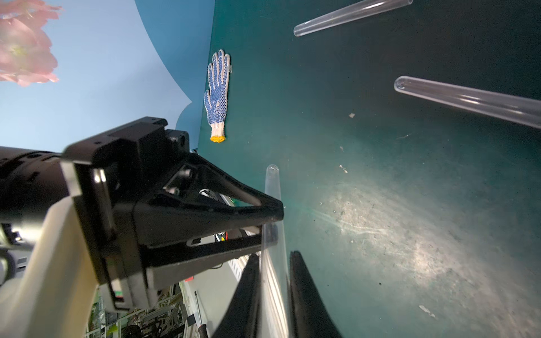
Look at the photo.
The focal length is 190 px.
which direction should the robot hand go, and how much, to face the dotted work glove near x=218, y=96 straight on
Use mm. Just the number. Positive means right and down. -136, -4
Range to the dotted work glove near x=218, y=96 in mm? Just the number. 478
